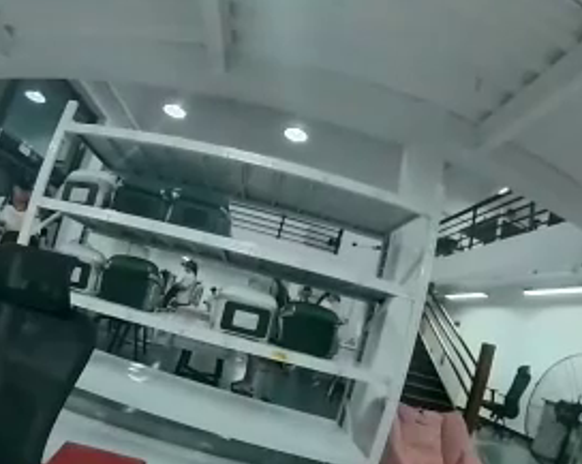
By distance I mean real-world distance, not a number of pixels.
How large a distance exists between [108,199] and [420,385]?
474.8 cm

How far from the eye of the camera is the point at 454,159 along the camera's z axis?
2446mm

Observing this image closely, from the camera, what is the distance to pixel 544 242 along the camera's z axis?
3913 millimetres

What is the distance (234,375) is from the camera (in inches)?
130.47

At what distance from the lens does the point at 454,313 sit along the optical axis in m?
6.381

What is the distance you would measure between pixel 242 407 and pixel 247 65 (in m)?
2.357

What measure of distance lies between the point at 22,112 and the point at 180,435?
618.8 centimetres

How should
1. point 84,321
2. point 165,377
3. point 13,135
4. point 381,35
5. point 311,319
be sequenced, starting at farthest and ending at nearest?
point 13,135
point 381,35
point 165,377
point 311,319
point 84,321

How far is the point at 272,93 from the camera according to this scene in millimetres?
2361

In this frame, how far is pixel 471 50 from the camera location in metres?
1.851

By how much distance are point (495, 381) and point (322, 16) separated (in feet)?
19.150

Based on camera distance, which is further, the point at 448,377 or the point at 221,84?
the point at 448,377

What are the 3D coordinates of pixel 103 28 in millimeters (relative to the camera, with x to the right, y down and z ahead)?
(-1350, -1638, 2163)

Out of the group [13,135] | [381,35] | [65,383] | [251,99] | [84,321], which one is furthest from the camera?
[13,135]

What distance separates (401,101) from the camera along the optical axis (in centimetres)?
242.0

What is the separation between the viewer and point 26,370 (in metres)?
0.630

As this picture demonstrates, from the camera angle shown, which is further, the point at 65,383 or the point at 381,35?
the point at 381,35

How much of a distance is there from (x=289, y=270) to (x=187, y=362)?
2.203 meters

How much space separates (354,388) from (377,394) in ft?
0.829

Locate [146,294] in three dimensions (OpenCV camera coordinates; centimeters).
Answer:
(-71.8, 28.9, 149.1)

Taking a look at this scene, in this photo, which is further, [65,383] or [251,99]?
[251,99]

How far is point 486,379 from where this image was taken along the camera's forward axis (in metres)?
3.826

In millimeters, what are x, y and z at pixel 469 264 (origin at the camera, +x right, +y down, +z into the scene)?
(3038, 437, 5257)
